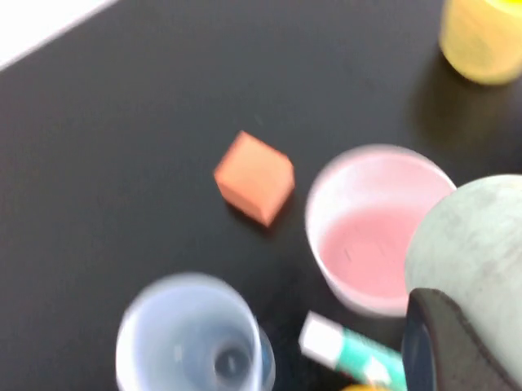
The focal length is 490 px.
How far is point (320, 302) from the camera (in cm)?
31.5
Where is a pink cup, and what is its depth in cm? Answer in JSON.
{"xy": [367, 235], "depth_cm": 32.3}
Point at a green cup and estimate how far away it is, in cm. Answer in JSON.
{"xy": [478, 235], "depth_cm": 10.9}
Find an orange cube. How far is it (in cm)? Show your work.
Location: (254, 176)
Edges: (235, 208), (274, 149)
Span in the image = √((274 - 235)² + (208 - 149)²) = 71 px
True span ≈ 4.9 cm
Distance from the camera = focal length · true span / span in the image = 490 · 4.9 / 71 = 33.8 cm
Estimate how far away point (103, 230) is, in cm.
35.1
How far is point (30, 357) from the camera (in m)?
0.319
